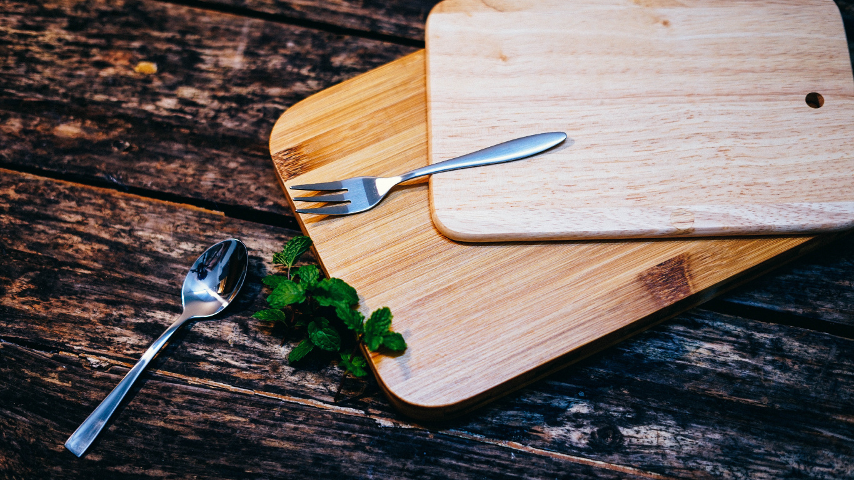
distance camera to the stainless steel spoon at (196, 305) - 31.7 cm
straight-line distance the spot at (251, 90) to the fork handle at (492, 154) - 17.4 cm
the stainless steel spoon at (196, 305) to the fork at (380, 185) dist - 11.7 cm
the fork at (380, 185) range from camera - 30.9 cm
